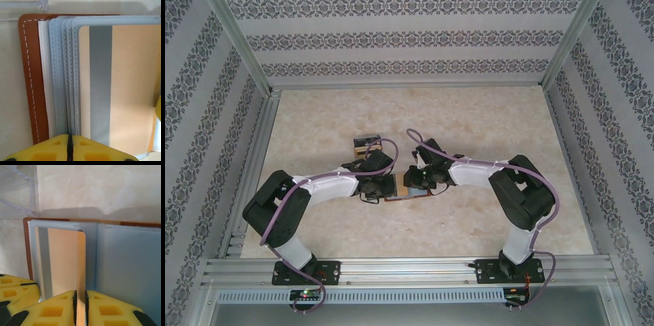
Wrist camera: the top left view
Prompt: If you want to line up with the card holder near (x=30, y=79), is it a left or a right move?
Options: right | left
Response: left

